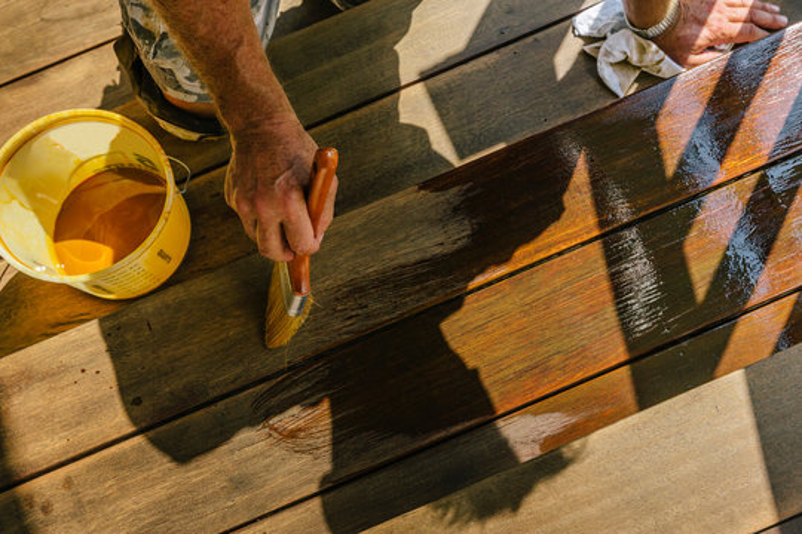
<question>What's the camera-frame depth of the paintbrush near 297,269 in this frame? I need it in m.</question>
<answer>0.646 m.</answer>
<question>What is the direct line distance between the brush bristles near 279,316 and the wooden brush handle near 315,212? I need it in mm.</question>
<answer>Estimated: 169 mm.</answer>
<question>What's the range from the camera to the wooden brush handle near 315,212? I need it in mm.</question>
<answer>Around 608 mm.</answer>
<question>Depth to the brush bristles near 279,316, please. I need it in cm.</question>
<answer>Approximately 73.1 cm.</answer>
